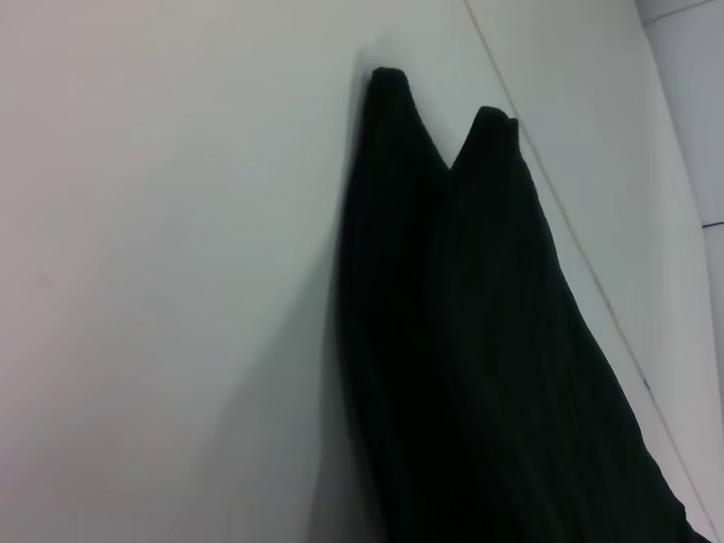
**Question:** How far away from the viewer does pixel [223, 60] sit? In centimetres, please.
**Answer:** About 17.6 cm from the camera.

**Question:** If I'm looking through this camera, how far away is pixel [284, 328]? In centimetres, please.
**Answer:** It's about 17.9 cm away.

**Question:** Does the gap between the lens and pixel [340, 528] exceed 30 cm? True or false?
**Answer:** False

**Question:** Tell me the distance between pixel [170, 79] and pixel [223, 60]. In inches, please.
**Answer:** It comes to 0.9 in.

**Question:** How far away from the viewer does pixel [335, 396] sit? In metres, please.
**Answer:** Depth: 0.193 m.

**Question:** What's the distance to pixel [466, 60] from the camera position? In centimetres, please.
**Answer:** Somewhere near 33.2 cm.

